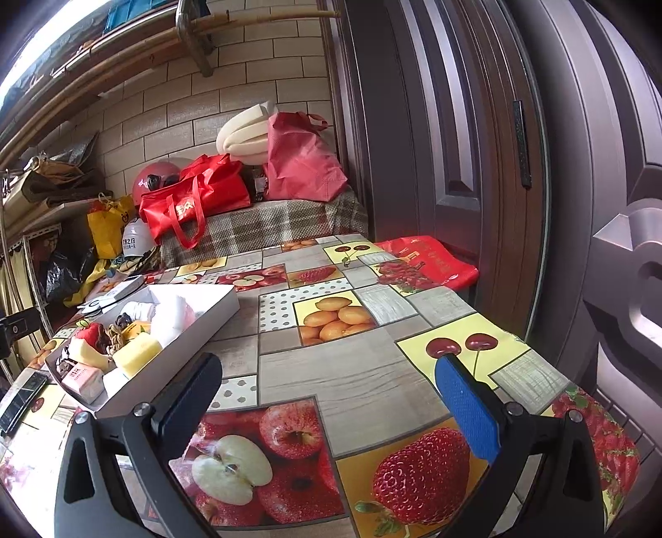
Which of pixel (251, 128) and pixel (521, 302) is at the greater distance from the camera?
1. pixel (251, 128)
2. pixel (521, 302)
1.
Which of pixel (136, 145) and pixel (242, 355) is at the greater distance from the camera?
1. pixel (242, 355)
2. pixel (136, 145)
2.
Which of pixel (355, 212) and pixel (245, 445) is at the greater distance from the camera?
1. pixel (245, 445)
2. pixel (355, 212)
2.
